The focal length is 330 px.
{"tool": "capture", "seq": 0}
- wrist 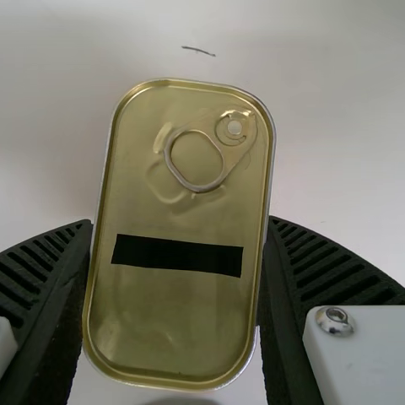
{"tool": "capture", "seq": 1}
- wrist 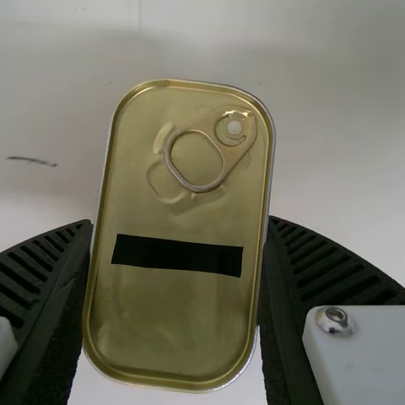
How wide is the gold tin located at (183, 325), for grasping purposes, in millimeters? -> 58 millimeters
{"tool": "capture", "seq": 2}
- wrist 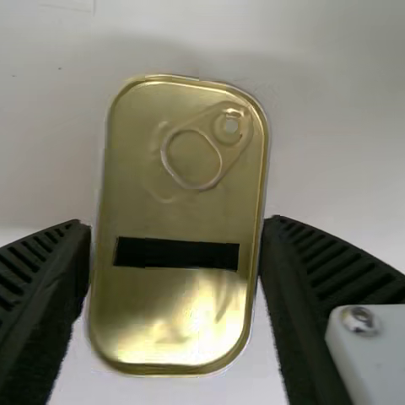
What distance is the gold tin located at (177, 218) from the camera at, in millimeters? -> 113 millimeters
